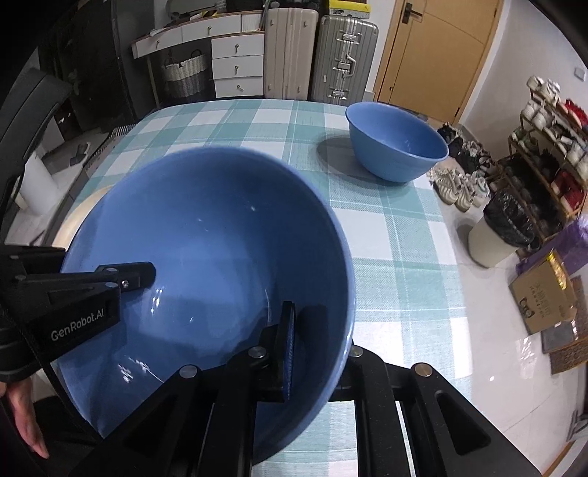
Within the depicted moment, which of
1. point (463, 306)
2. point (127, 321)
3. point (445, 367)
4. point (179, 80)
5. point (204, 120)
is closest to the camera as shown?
point (127, 321)

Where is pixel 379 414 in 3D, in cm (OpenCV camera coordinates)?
(2.0, 4.4, 4.7)

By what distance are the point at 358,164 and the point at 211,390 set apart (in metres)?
0.377

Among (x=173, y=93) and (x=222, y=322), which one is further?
(x=173, y=93)

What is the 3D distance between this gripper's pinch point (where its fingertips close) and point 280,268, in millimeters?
39

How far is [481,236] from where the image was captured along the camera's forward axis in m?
0.761

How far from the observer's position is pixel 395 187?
33.7 cm

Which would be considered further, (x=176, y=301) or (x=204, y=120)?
(x=204, y=120)

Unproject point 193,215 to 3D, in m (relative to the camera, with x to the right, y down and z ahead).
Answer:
(-0.085, -0.029, 0.155)

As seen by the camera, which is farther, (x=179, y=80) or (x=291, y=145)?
(x=179, y=80)

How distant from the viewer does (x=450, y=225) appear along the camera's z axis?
0.938 m

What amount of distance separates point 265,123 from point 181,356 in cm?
43.5

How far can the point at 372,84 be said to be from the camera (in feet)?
4.876

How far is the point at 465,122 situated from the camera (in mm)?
1554

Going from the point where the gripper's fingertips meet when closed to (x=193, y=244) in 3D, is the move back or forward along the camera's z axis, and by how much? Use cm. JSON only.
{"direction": "forward", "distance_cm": 3.5}

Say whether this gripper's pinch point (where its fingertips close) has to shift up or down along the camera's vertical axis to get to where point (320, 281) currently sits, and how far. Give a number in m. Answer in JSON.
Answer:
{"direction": "up", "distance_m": 0.023}

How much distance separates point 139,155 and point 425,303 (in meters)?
0.562

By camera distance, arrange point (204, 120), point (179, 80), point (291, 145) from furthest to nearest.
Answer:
1. point (179, 80)
2. point (204, 120)
3. point (291, 145)

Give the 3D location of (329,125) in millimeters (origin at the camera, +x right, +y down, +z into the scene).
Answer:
(53, -272, 419)

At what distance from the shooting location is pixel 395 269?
0.855ft

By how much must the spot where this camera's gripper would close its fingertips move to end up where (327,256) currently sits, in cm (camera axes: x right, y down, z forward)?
(1.0, -3.5, -2.5)

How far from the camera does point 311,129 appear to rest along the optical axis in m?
0.402

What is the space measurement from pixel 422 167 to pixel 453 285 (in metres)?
0.168

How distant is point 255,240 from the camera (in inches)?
6.31

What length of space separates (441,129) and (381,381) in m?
1.949

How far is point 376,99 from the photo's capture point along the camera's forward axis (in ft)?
5.298

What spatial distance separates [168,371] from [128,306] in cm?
6.0
